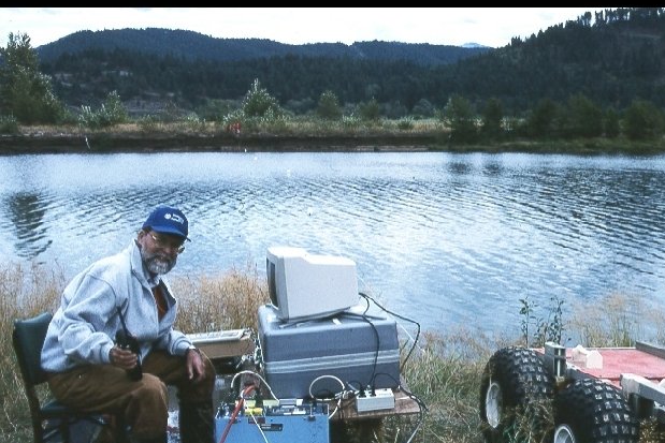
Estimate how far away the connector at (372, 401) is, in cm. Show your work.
Opposite edges: (355, 403), (395, 398)
True span ≈ 19.9 cm
Span in the image = √((395 - 355)² + (403 - 398)²) = 40 px
Focal length ≈ 810 px
Depth = focal length × true span / span in the image = 810 × 19.9 / 40 = 403.0 cm
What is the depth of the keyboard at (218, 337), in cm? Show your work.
Opposite edges: (188, 339), (250, 333)
True span ≈ 37.1 cm
Span in the image = √((250 - 188)² + (339 - 333)²) = 62 px
Depth = focal length × true span / span in the image = 810 × 37.1 / 62 = 484.7 cm
